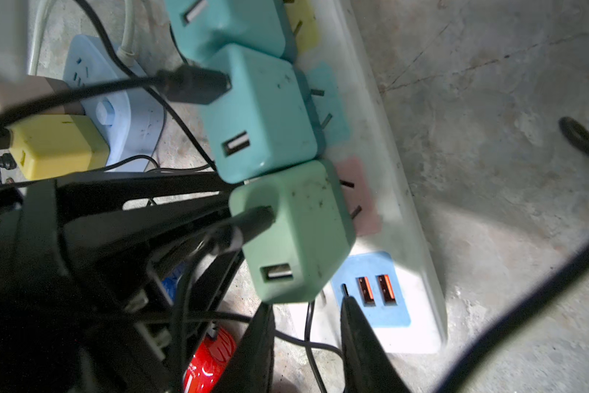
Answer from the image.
Estimate how far the white power strip sits to the left or right of the gripper tips. (Unit: centimetres) Digits only. Use signs: + is right. 3
Exercise: find the lateral displacement from the fingertips to the yellow charger at (59, 147). (Unit: centimetres) Digits only. Positive means right. -17
you're the gripper. is the blue socket hub less than 26 cm from your fingertips? Yes.
Current distance from fingertips to the green charger at (296, 230), in centimetres? Digits only. 4
